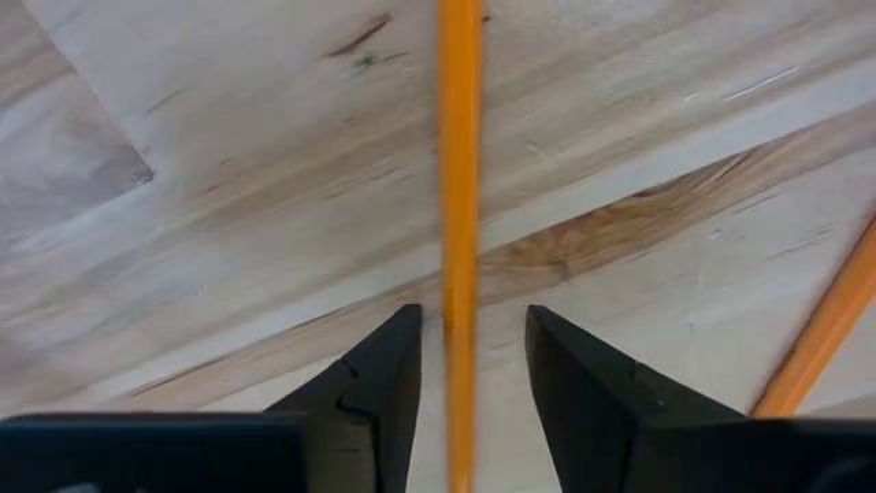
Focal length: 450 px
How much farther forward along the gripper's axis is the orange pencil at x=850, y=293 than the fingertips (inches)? 0.2 in
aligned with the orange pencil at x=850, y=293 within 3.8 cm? No
